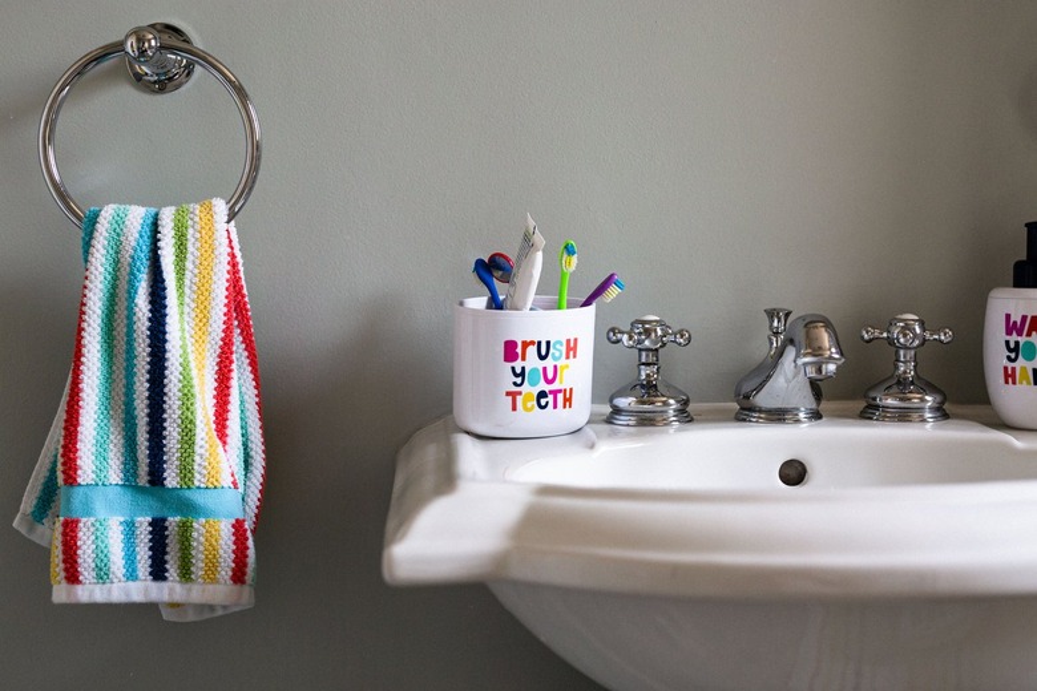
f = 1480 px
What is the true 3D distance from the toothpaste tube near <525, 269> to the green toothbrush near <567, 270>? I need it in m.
About 0.043 m
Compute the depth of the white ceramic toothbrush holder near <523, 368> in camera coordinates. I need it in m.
About 1.101 m
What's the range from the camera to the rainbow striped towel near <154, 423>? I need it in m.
About 1.092 m
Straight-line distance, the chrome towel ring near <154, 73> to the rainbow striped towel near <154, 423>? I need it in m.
About 0.295 m
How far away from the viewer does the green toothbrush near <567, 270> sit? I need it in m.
About 1.142 m
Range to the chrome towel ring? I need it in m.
About 1.192 m
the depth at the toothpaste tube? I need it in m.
About 1.113 m
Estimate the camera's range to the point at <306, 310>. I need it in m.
About 1.231 m
